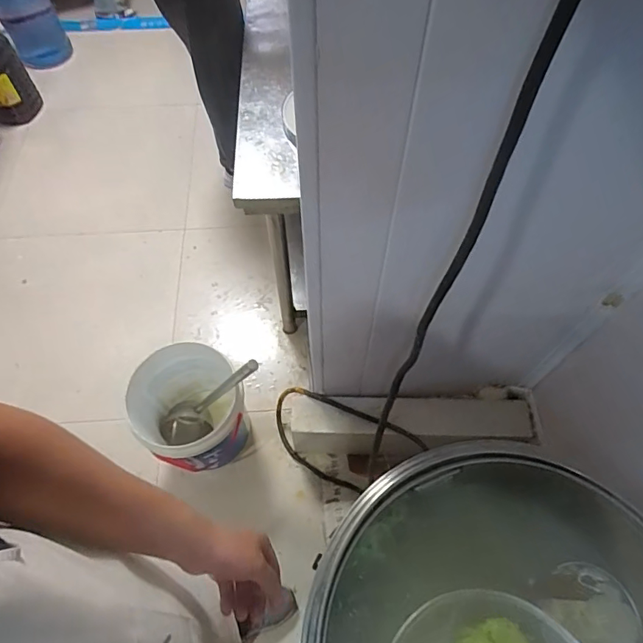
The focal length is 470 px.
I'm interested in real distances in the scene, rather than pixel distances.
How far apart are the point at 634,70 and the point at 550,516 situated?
64.6 centimetres

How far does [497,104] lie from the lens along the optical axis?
1.714 ft

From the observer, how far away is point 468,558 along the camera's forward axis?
76.3 centimetres

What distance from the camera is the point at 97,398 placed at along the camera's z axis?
162.1cm

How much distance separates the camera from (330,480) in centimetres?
143.1

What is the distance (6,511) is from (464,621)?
50.9cm

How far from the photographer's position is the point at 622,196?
2.159ft

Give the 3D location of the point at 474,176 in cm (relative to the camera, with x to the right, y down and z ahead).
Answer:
(19.7, -18.7, 59.9)

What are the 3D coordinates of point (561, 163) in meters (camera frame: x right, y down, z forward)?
(0.313, -0.206, 0.608)

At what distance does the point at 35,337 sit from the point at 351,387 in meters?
1.22

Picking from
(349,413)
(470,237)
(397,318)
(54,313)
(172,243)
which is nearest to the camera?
(470,237)

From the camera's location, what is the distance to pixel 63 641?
0.29m

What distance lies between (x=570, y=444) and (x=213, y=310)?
4.080 feet

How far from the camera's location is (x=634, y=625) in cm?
69.4

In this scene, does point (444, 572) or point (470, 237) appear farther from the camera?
point (444, 572)

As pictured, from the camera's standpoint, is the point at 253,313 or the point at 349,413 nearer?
the point at 349,413

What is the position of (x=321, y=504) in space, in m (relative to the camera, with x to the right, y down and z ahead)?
(0.001, 0.555, 1.413)

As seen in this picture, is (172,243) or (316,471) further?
(172,243)

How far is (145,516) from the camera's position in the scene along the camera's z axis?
477mm

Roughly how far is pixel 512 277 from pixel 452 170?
31.2 centimetres

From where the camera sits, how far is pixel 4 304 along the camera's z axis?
5.927 feet

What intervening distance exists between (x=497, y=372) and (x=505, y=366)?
0.175 feet

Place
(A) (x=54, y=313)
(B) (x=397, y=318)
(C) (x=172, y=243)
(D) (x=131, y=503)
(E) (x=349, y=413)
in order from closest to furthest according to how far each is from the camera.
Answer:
(D) (x=131, y=503) → (B) (x=397, y=318) → (E) (x=349, y=413) → (A) (x=54, y=313) → (C) (x=172, y=243)
